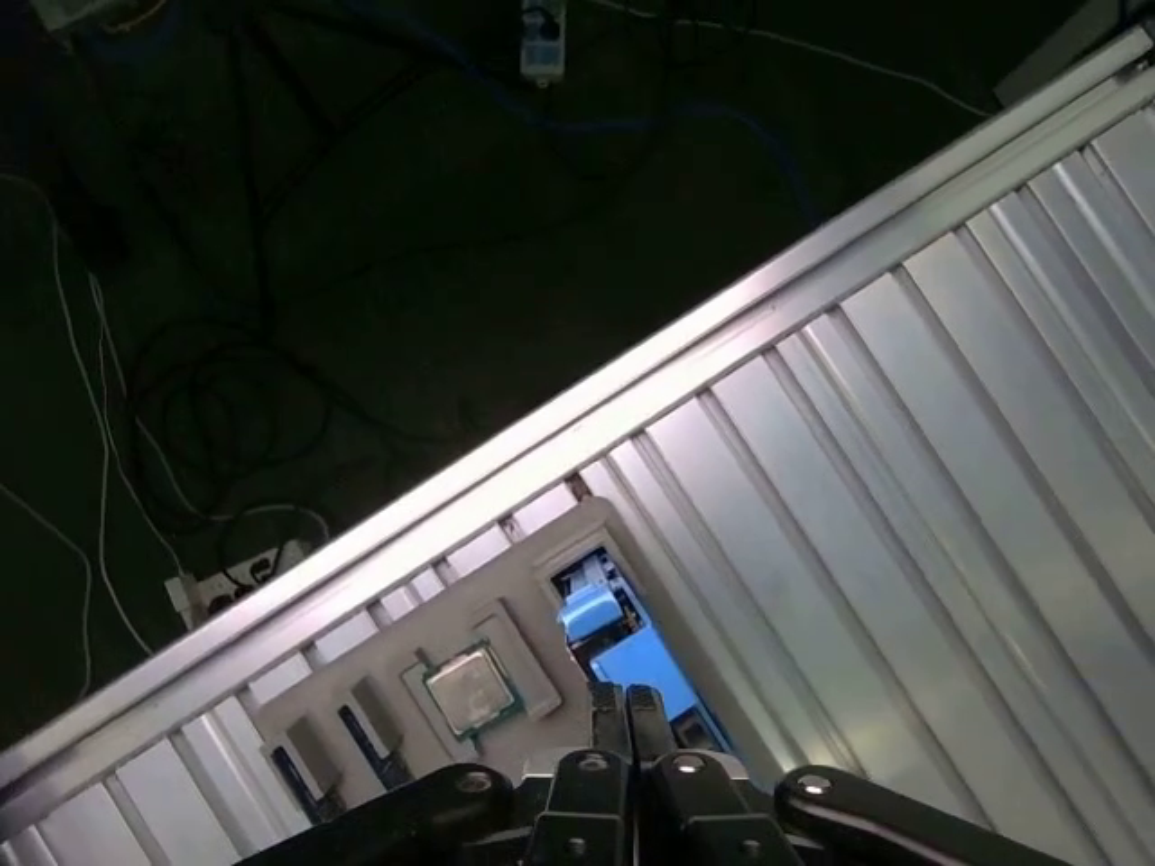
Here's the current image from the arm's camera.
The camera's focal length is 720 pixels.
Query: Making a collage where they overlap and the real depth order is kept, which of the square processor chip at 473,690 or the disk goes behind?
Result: the square processor chip
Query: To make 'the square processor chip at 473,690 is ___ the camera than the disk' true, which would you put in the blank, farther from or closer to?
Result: farther from
